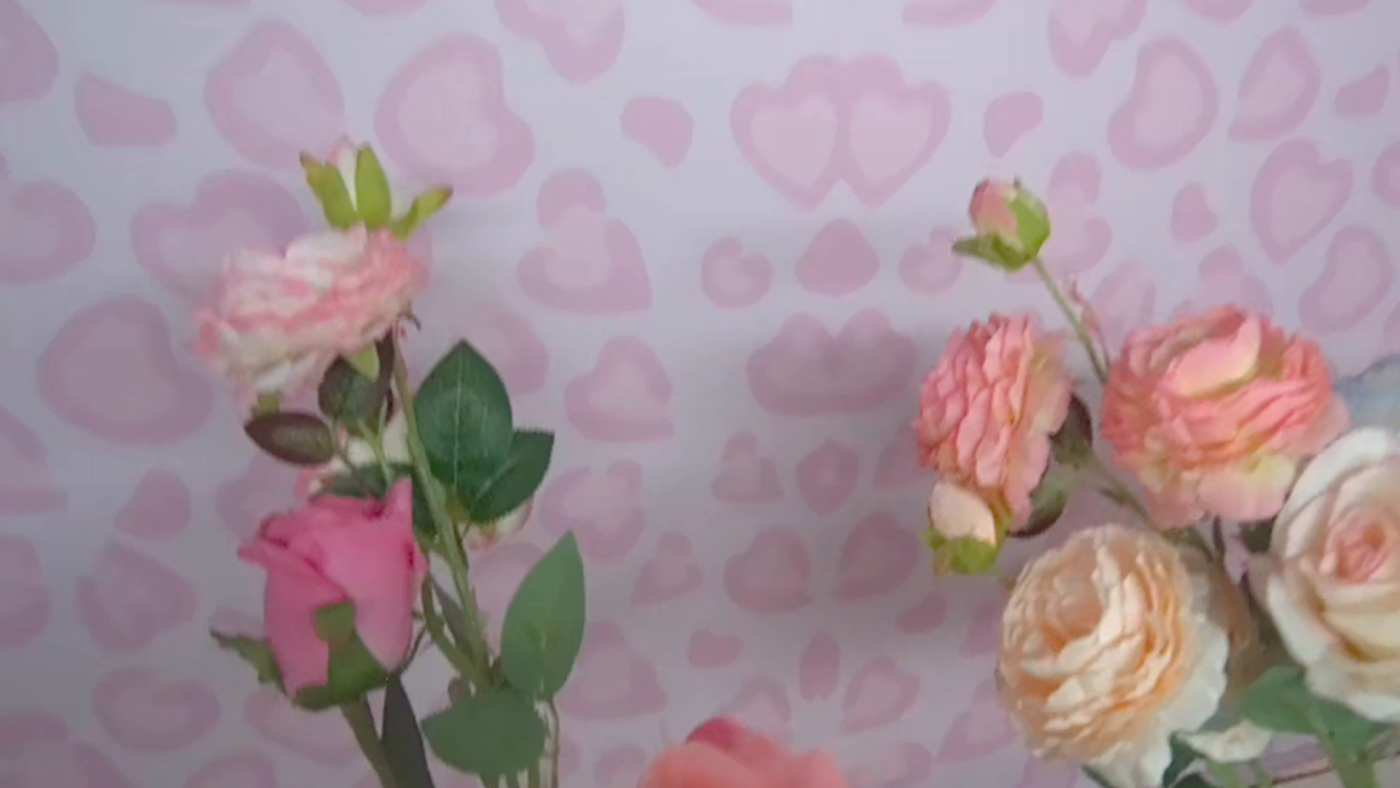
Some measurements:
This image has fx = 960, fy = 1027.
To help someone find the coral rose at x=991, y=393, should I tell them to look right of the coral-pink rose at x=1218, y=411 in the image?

no

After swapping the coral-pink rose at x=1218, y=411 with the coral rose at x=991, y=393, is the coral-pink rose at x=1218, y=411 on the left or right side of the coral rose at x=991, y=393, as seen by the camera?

left

